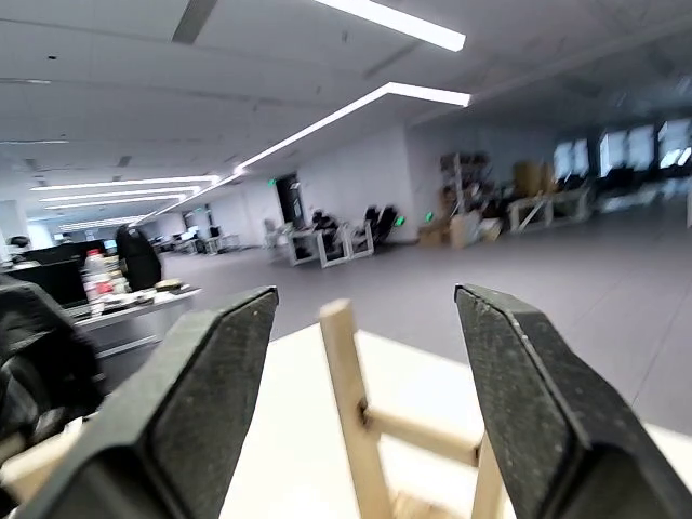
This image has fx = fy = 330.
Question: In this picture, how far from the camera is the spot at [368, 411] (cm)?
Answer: 22.4 centimeters

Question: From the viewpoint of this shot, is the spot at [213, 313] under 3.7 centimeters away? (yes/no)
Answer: No

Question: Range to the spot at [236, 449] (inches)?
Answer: 3.0 inches

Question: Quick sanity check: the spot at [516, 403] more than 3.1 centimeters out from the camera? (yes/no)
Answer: Yes

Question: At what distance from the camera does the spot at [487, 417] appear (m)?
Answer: 0.081 meters

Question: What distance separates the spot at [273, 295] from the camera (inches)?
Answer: 4.0 inches

